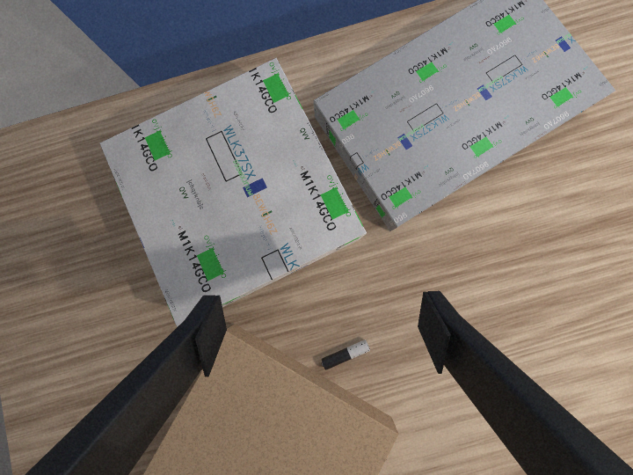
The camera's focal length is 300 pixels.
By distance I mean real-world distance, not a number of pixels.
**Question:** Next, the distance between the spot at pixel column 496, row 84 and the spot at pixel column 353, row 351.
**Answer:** 10.5 inches

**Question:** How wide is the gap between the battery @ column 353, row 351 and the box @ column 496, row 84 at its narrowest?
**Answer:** 4.0 inches

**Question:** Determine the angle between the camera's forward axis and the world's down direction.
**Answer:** 6°

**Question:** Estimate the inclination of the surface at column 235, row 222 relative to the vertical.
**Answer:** 90°

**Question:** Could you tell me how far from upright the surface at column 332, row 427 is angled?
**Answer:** 90°

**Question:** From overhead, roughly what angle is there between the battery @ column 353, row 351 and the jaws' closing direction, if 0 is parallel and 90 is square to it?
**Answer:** 22°

